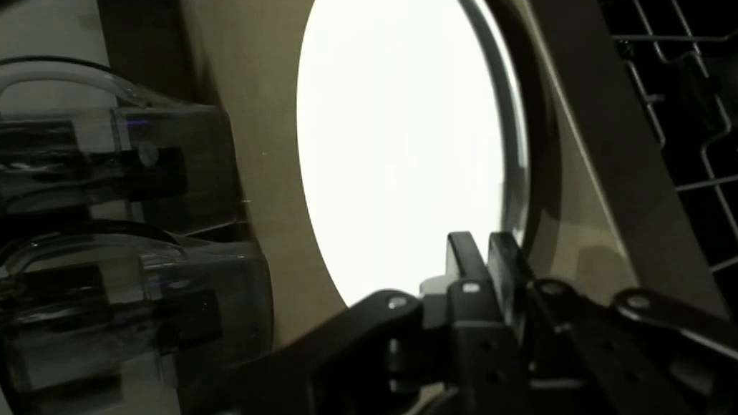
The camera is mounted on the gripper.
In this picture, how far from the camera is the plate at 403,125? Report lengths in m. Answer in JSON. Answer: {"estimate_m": 0.245}
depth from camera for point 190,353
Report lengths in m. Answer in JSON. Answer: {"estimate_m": 0.585}
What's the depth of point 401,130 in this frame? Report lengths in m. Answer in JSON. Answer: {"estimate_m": 0.247}
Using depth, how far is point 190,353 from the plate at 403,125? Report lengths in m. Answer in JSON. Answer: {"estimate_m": 0.448}
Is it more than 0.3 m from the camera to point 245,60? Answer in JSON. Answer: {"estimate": true}
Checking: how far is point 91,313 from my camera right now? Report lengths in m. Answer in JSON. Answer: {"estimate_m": 0.534}
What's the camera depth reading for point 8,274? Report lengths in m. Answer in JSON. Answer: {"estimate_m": 0.497}
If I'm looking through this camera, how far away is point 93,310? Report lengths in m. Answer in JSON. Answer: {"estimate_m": 0.535}
